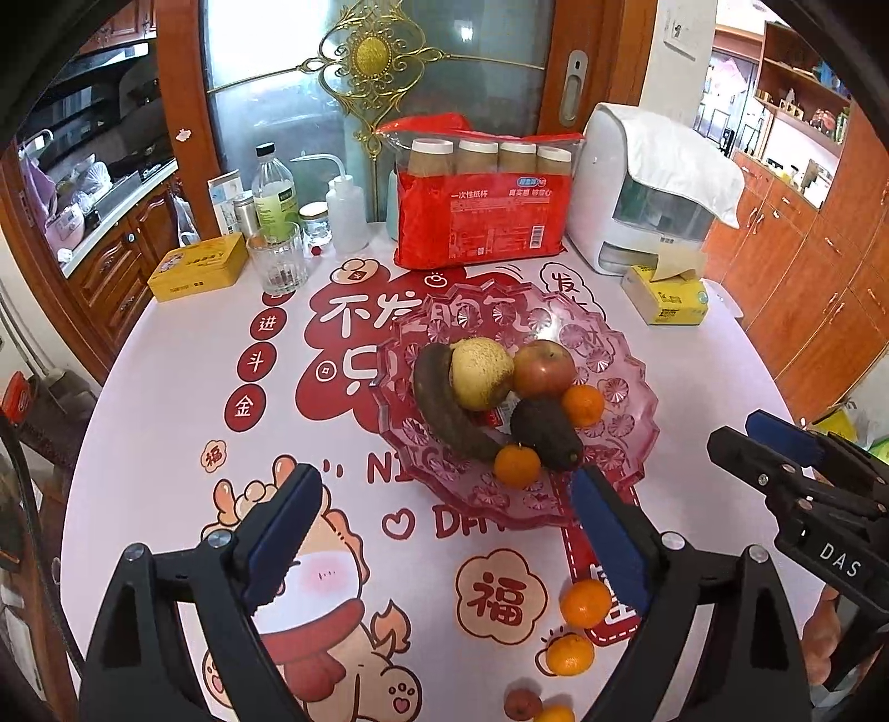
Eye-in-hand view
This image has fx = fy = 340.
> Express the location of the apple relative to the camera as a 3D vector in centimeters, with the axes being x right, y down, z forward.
(9.9, -0.9, 32.4)
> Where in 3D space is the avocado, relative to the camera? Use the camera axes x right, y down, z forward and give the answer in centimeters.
(9.0, 5.2, 28.6)
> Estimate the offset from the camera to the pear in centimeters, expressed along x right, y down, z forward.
(3.5, -0.3, 30.5)
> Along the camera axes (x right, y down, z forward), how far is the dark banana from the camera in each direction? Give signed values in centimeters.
(-0.2, 2.1, 29.8)
